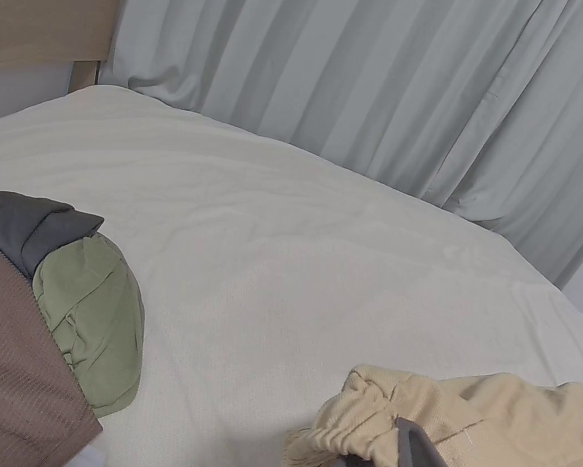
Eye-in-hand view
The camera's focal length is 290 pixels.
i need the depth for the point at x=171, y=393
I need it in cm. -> 19.9
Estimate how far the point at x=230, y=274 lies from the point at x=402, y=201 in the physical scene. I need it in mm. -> 837
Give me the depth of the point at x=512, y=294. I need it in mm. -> 591
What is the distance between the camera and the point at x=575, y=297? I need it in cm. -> 131.2
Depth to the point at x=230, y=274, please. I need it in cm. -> 33.7
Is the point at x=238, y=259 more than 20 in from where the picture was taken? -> Nope.
